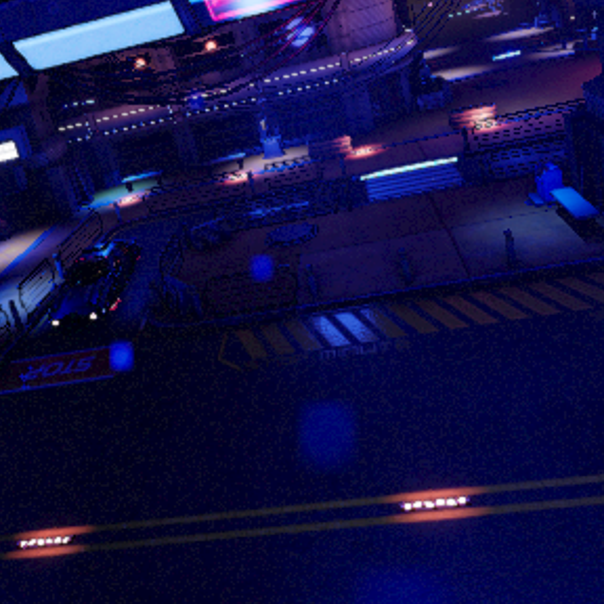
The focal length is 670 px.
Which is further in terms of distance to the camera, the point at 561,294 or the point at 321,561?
the point at 561,294

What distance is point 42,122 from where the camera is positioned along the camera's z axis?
114 feet

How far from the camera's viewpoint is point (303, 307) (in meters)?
20.2

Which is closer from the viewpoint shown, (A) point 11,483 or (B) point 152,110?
(A) point 11,483

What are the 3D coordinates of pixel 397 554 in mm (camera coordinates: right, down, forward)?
(1444, 3936, 12213)

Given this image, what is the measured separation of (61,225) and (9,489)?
20.8 meters

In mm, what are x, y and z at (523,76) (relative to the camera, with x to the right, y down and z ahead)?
(13546, -14157, 41409)

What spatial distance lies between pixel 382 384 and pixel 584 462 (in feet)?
14.8

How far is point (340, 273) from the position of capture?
21639mm

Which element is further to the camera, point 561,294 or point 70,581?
point 561,294

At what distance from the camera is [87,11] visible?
15.7 m

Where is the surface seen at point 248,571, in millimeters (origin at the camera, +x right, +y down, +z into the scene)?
(-1009, 4399, 12452)

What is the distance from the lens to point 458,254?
21129mm

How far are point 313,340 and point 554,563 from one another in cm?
845

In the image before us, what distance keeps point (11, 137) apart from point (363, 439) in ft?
36.2

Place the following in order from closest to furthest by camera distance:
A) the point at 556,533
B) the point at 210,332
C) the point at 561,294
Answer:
the point at 556,533 < the point at 561,294 < the point at 210,332

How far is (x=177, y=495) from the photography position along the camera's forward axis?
1440 centimetres

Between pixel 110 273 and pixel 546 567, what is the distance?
16034mm

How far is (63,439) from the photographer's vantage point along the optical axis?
16922 millimetres

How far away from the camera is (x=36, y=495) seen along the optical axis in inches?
600

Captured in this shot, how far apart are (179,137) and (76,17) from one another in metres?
22.1

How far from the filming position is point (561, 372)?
1556 centimetres

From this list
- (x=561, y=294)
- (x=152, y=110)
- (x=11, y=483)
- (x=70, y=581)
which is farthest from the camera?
(x=152, y=110)
